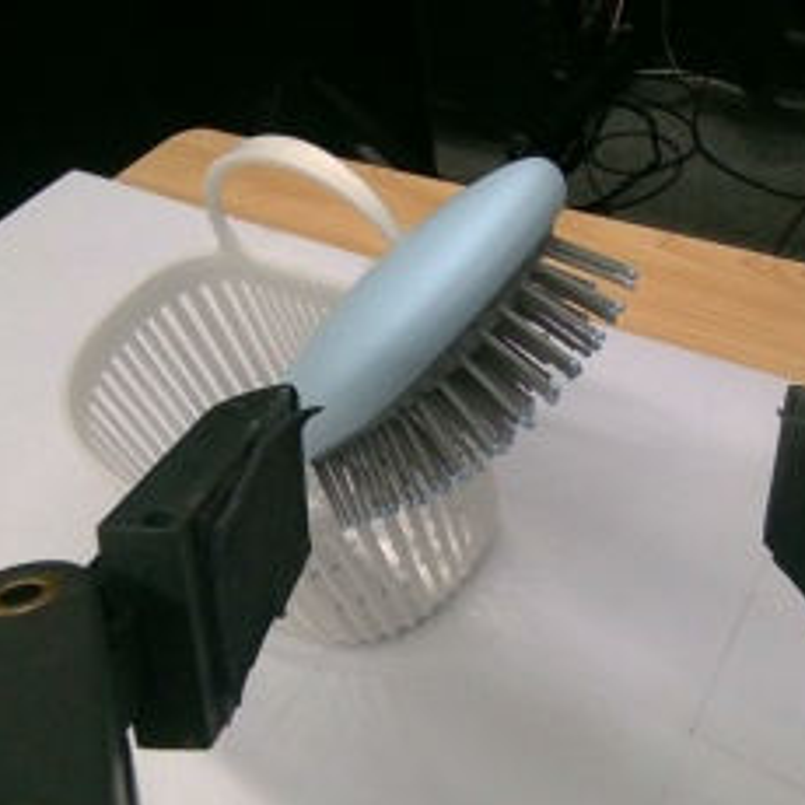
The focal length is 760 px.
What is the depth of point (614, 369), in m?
0.335
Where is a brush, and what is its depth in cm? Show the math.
Location: (456, 330)
Edge pixels: (375, 263), (520, 425)
Size in pixels = sqrt((520 - 375)^2 + (425 - 263)^2) = 217 px
Real size ≈ 3.9 cm
Depth = focal length * real size / size in pixels = 760 * 3.9 / 217 = 13.7 cm
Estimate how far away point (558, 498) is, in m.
0.296
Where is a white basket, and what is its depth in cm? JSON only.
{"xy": [197, 341], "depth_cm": 28.8}
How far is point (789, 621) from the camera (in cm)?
25.1
